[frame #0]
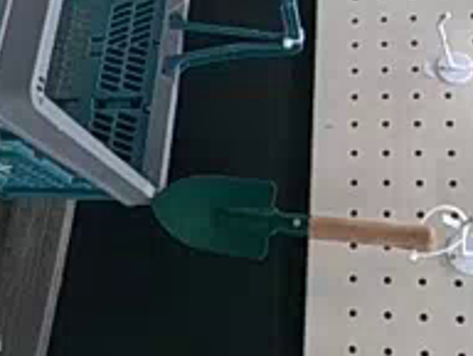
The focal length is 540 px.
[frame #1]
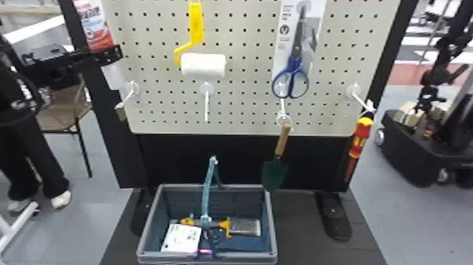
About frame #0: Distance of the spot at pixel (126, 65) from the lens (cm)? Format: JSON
{"answer_cm": 49.6}
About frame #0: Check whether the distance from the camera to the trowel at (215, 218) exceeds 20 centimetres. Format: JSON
{"answer": true}
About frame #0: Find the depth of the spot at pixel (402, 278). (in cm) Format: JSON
{"answer_cm": 46.1}
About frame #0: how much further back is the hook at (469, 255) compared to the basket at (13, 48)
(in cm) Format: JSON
{"answer_cm": 18.1}
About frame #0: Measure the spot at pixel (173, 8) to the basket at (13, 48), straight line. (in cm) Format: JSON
{"answer_cm": 24.9}
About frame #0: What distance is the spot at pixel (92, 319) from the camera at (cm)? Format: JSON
{"answer_cm": 54.5}
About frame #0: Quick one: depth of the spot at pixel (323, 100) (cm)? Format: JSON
{"answer_cm": 52.7}
